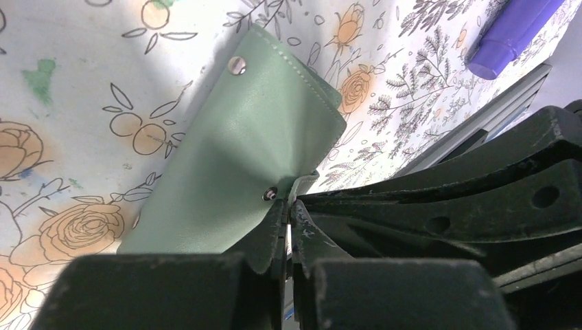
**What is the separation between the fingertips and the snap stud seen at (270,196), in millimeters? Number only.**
12

